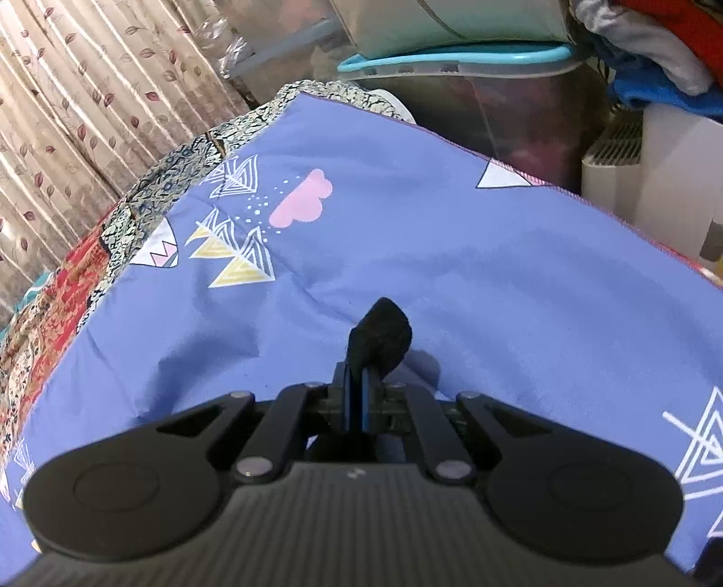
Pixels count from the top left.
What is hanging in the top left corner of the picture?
A curtain with a leaf pattern
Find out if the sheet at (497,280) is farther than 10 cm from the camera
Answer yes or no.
Yes.
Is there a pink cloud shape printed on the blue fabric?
Yes, a pink cloud shape is printed on the blue fabric.
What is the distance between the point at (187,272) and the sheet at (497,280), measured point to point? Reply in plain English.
In the real scene, the point at (187,272) and the sheet at (497,280) are separated by 24.6 cm, point to point.
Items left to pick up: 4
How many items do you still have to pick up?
I still have 4 items to pick up.
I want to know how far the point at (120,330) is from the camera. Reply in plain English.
The depth of the point at (120,330) is 24.8 cm.
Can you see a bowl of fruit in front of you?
No, there isn't one.
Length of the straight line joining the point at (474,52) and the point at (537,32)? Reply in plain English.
The 3D distance between the point at (474,52) and the point at (537,32) comes to 6.9 cm.
